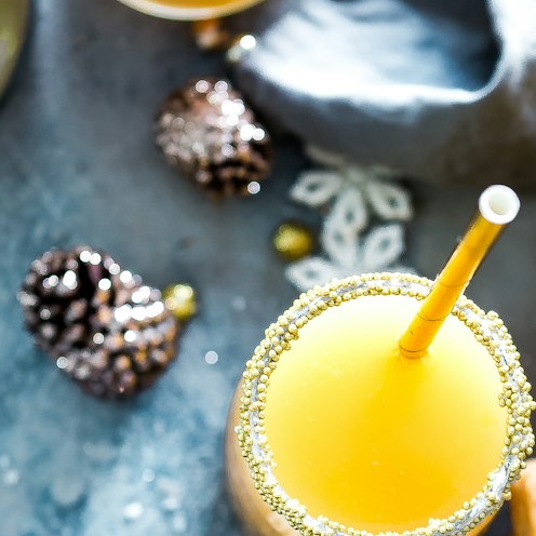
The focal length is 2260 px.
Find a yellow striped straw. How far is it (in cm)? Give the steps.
Position in the image: (459, 269)
Edge pixels: (405, 356), (509, 187)
Size in pixels = sqrt((509 - 405)^2 + (356 - 187)^2) = 198 px
Physical size ≈ 4.1 cm
Distance = focal length * physical size / size in pixels = 2260 * 4.1 / 198 = 46.8 cm
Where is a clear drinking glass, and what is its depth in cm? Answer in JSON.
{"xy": [365, 453], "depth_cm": 52.2}
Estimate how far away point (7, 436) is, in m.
0.621
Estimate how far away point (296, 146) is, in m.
0.630
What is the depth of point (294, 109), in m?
0.606
